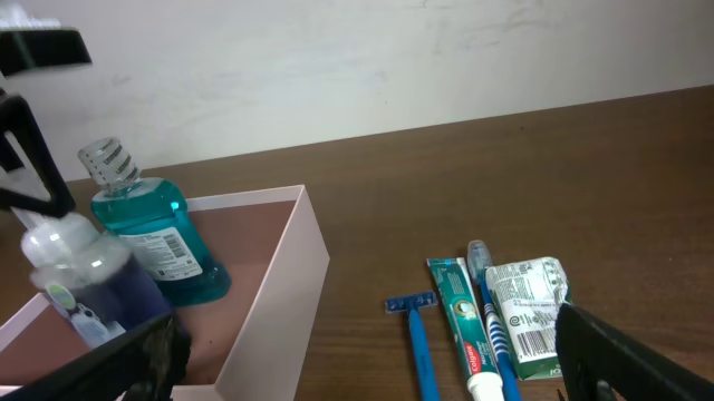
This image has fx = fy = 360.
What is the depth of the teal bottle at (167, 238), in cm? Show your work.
Actual span: about 17.6 cm
Edge pixels: (87, 146), (219, 297)
Span in the image = sqrt((219 - 87)^2 + (297 - 146)^2) = 201 px
Depth = focal length * actual span / span in the image = 360 * 17.6 / 201 = 31.5 cm
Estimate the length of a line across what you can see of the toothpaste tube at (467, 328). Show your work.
Actual span: about 2.1 cm
Edge pixels: (453, 333), (482, 324)
Span in the image = sqrt((482 - 453)^2 + (333 - 324)^2) = 30 px
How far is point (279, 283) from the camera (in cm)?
25.5
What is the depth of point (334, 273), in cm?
36.1
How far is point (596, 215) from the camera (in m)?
0.349
